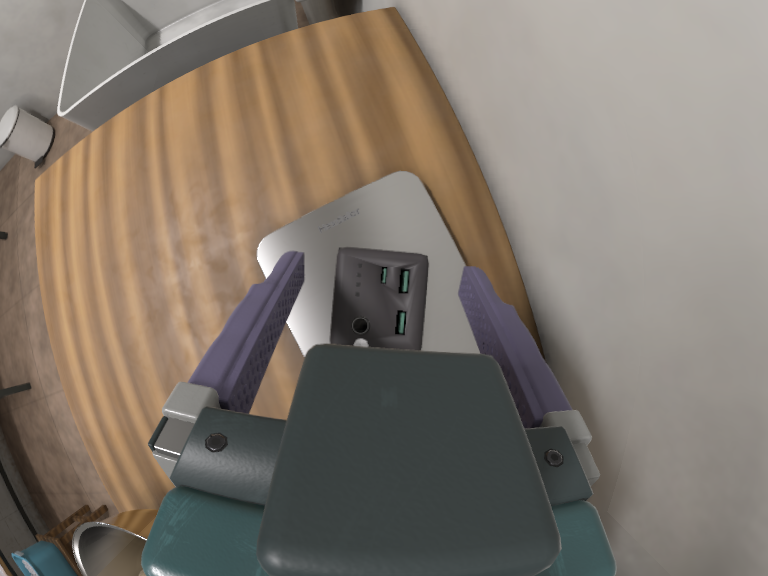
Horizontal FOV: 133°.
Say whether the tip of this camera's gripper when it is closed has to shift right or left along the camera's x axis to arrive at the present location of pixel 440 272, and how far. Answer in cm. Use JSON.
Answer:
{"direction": "right", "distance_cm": 5.1}

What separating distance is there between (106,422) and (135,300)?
0.17 meters

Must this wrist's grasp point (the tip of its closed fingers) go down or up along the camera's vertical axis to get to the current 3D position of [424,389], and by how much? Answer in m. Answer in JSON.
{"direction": "down", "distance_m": 0.021}

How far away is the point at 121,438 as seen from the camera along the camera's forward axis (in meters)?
0.29

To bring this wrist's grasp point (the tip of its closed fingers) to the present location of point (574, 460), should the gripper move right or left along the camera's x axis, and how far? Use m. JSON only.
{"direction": "right", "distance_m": 0.040}

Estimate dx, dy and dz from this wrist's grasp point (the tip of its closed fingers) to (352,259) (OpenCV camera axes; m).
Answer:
(-0.016, -0.007, 0.003)

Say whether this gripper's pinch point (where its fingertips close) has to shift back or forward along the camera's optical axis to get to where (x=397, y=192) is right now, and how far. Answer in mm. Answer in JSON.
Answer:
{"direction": "forward", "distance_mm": 127}

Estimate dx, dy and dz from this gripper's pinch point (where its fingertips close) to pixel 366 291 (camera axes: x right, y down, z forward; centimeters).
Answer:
(-0.9, 0.9, 0.3)

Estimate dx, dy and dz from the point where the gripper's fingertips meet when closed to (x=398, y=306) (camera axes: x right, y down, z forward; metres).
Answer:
(0.008, 0.017, 0.003)

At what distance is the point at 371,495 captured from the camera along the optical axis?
2.9cm

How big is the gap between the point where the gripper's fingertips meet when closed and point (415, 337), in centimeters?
3.8

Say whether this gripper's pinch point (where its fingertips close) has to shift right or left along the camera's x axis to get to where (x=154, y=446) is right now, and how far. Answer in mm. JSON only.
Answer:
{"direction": "left", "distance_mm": 51}

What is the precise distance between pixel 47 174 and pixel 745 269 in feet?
2.35

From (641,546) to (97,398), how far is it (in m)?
0.62

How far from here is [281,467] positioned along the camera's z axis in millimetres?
31

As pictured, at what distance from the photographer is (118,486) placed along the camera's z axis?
28.5 centimetres

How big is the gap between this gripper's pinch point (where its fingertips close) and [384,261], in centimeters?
0.7

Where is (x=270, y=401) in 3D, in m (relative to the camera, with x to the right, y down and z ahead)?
(-0.112, 0.112, 0.301)

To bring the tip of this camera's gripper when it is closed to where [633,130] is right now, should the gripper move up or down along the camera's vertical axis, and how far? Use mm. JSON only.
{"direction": "up", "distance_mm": 73}

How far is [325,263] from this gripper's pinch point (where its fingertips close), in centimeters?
13.3
